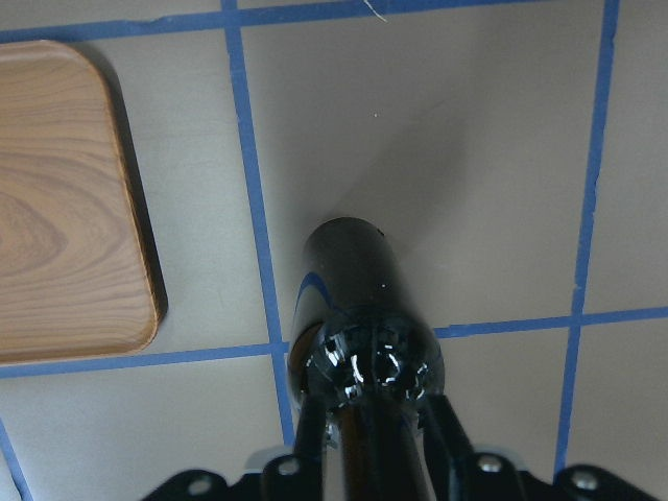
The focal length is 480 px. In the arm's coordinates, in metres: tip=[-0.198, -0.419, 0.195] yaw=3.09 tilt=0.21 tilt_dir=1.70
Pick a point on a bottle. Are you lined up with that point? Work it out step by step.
Bottle: at (349, 270)
Spot straight below the gripper: (364, 363)
Offset right in the image: about -0.002 m
Offset up in the image: about 0.014 m
Image right, in the arm's axes = (cos(yaw), sin(yaw)) = (cos(3.09), sin(3.09)) = (-0.999, 0.052)
Image up, in the arm's axes = (-sin(yaw), cos(yaw)) = (-0.052, -0.999)
Move = offset right * image right + offset up * image up = -0.002 * (-0.999, 0.052) + 0.014 * (-0.052, -0.999) = (0.001, -0.014) m
Goal = tip + move = (-0.198, -0.419) + (0.001, -0.014) = (-0.197, -0.433) m
Length of the move = sqrt(0.001^2 + (-0.014)^2) = 0.014 m
Lined up (within 0.02 m)? 0.014 < 0.02, so yes
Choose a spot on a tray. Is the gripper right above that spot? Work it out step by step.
Tray: at (64, 208)
Spot straight below the gripper: (364, 363)
Offset right in the image: about -0.197 m
Offset up in the image: about 0.031 m
Image right, in the arm's axes = (cos(yaw), sin(yaw)) = (cos(3.09), sin(3.09)) = (-0.999, 0.052)
Image up, in the arm's axes = (-sin(yaw), cos(yaw)) = (-0.052, -0.999)
Move = offset right * image right + offset up * image up = -0.197 * (-0.999, 0.052) + 0.031 * (-0.052, -0.999) = (0.195, -0.041) m
Goal = tip + move = (-0.198, -0.419) + (0.195, -0.041) = (-0.003, -0.460) m
Length of the move = sqrt(0.195^2 + (-0.041)^2) = 0.199 m
Lined up (within 0.02 m)? 0.199 >= 0.02, so no
